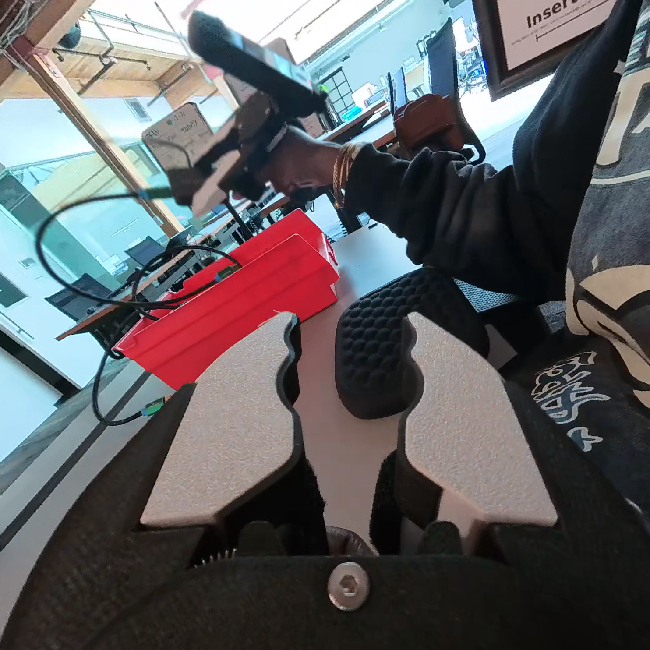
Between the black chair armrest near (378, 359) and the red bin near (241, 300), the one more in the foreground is the black chair armrest.
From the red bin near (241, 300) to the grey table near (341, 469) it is 27.4 centimeters.
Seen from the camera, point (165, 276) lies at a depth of 280.9 centimeters.
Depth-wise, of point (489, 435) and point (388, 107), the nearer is point (489, 435).
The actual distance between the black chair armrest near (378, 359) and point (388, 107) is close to 302.2 centimeters.
